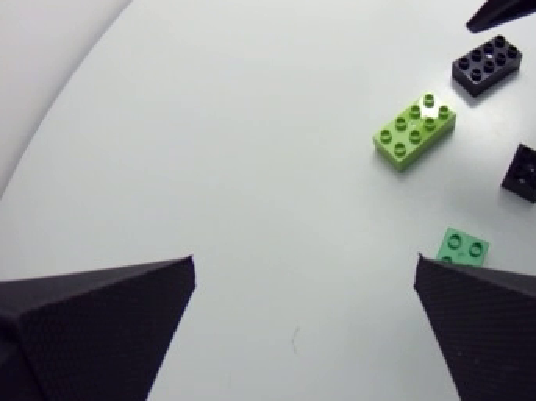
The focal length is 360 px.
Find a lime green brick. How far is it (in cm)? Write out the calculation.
Location: (418, 128)
Edge pixels: (400, 112), (429, 147)
Apparent size = sqrt((429 - 400)^2 + (147 - 112)^2) = 45 px
Physical size ≈ 3.4 cm
Depth = focal length * physical size / apparent size = 360 * 3.4 / 45 = 27.2 cm
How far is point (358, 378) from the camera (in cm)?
21.4
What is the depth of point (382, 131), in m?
0.264
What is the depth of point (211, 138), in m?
0.341
